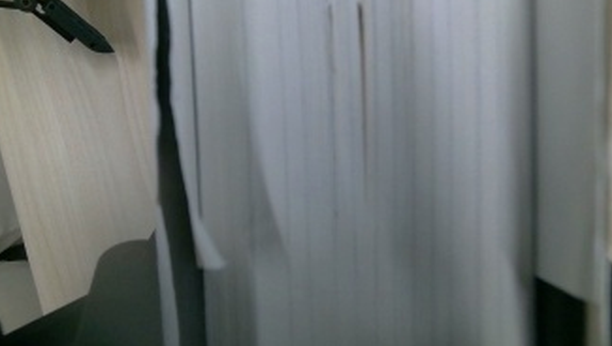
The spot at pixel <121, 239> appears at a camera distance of 24.5 cm.
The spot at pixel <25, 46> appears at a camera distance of 23.9 cm.
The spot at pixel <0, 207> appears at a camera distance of 35.0 cm.
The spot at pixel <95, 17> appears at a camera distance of 24.2 cm.
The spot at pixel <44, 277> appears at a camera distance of 24.3 cm.
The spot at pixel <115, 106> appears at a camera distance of 24.3 cm.
